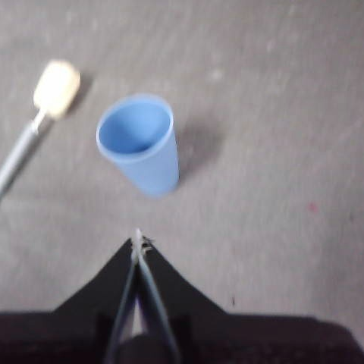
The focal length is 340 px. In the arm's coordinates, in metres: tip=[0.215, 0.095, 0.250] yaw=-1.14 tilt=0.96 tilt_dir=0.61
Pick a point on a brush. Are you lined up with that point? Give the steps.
Brush: pixel (26, 144)
Spot straight below the gripper: (195, 340)
Error right in the image ≈ -0.231 m
Error up in the image ≈ 0.277 m
Image right, in the arm's axes = (cos(yaw), sin(yaw)) = (cos(-1.14), sin(-1.14)) = (0.418, -0.909)
Image up, in the arm's axes = (-sin(yaw), cos(yaw)) = (0.909, 0.418)
Move = error right * image right + error up * image up = -0.231 * (0.418, -0.909) + 0.277 * (0.909, 0.418) = (0.155, 0.326) m
Target = tip + move = (0.215, 0.095) + (0.155, 0.326) = (0.370, 0.421) m
Distance to move = sqrt(0.155^2 + 0.326^2) = 0.361 m
Lined up (within 0.02 m)? 0.361 >= 0.02, so no
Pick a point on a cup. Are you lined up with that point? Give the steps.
Cup: pixel (141, 141)
Spot straight below the gripper: (195, 340)
Error right in the image ≈ -0.040 m
Error up in the image ≈ 0.207 m
Image right, in the arm's axes = (cos(yaw), sin(yaw)) = (cos(-1.14), sin(-1.14)) = (0.418, -0.909)
Image up, in the arm's axes = (-sin(yaw), cos(yaw)) = (0.909, 0.418)
Move = error right * image right + error up * image up = -0.040 * (0.418, -0.909) + 0.207 * (0.909, 0.418) = (0.171, 0.123) m
Target = tip + move = (0.215, 0.095) + (0.171, 0.123) = (0.386, 0.218) m
Distance to move = sqrt(0.171^2 + 0.123^2) = 0.211 m
Lined up (within 0.02 m)? 0.211 >= 0.02, so no
